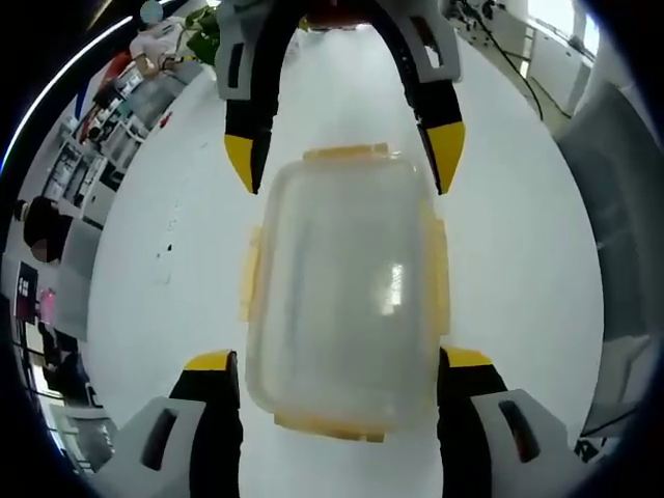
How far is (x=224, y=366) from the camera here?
80mm

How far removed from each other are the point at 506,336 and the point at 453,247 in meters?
0.097

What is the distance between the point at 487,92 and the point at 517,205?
0.230 metres

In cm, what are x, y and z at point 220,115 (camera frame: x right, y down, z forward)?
(-25.9, -29.6, 36.9)

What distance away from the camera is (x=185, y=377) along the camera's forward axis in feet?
0.221

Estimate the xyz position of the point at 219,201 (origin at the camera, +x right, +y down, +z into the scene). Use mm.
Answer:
(-161, -66, 266)

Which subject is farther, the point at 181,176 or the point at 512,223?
the point at 181,176

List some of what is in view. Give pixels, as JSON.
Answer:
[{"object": "clear plastic food container", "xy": [342, 291]}]

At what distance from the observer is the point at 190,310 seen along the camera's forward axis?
223 mm

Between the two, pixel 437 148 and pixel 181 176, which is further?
pixel 181 176

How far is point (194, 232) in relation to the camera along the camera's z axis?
0.262 meters

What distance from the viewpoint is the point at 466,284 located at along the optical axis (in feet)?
0.537

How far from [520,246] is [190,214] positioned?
0.421 meters

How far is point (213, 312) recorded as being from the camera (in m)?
0.213

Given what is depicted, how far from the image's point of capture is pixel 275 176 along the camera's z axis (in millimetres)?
252

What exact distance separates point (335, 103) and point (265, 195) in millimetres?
180

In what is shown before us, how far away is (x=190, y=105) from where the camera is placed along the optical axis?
19.49 inches
